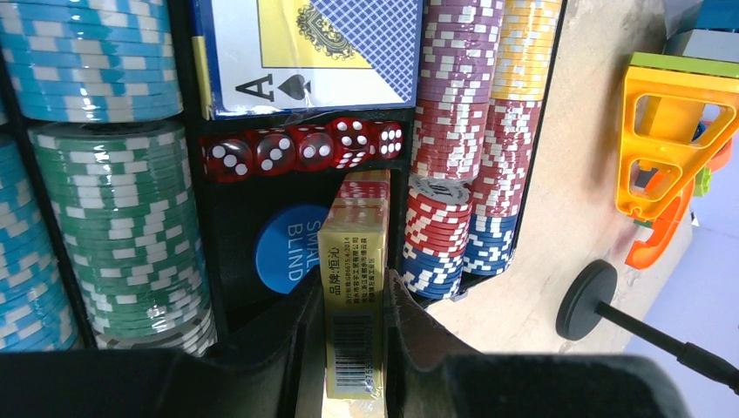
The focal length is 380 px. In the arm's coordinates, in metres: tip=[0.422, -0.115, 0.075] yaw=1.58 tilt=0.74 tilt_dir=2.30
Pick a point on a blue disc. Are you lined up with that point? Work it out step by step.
Blue disc: at (286, 254)
Going straight down, the gripper lands at: (300, 229)
Gap right in the image ≈ -0.008 m
Gap up in the image ≈ -0.012 m
Image right, in the arm's axes = (cos(yaw), sin(yaw)) = (cos(1.58), sin(1.58)) = (-0.009, 1.000)
Image up, in the arm's axes = (-sin(yaw), cos(yaw)) = (-1.000, -0.009)
Move = gap right · image right + gap up · image up = -0.008 · (-0.009, 1.000) + (-0.012) · (-1.000, -0.009) = (0.012, -0.008) m
Goal = tip + move = (0.422, -0.115) + (0.012, -0.008) = (0.434, -0.123) m
Distance to move = √(0.012² + (-0.008)²) = 0.014 m
Lined up (within 0.02 m)? 0.014 < 0.02, so yes
